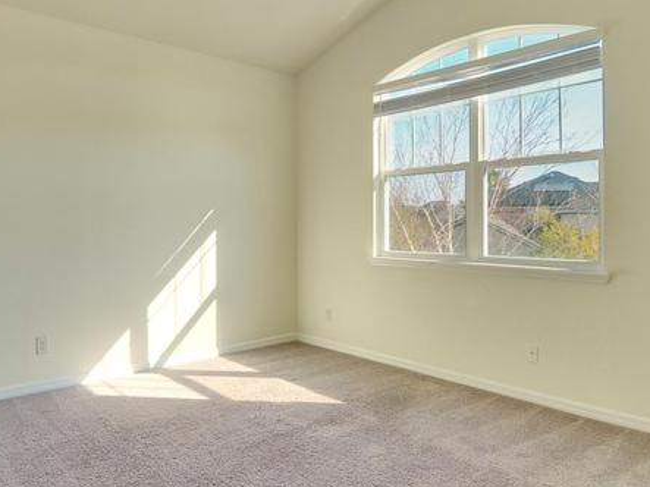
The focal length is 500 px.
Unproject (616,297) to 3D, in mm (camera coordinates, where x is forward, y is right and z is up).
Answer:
(2872, 1590, -287)

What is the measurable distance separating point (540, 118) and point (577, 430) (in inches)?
71.5

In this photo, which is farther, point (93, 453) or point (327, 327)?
point (327, 327)

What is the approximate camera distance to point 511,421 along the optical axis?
2905mm

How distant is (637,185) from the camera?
9.14 ft

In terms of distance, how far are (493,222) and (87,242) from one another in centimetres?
277

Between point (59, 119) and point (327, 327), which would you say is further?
point (327, 327)

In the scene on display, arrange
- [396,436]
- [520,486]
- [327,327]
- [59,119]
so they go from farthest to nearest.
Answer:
[327,327]
[59,119]
[396,436]
[520,486]

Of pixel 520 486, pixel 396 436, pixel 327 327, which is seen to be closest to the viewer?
pixel 520 486

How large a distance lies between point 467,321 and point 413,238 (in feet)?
2.47

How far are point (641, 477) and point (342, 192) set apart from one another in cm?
271

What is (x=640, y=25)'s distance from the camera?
2.73 m

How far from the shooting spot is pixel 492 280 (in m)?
3.38

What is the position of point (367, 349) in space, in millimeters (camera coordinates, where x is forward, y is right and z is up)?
(4141, 336, -858)

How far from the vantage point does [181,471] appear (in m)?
2.24

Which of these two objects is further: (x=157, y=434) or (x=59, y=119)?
(x=59, y=119)

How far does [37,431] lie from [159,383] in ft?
3.00

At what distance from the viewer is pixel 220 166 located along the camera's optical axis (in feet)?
13.4

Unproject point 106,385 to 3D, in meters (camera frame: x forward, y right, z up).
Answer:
(3.35, -1.49, -0.96)

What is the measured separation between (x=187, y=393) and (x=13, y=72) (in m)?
2.32

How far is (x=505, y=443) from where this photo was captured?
103 inches

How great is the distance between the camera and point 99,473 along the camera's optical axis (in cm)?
220

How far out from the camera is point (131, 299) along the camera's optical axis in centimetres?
358
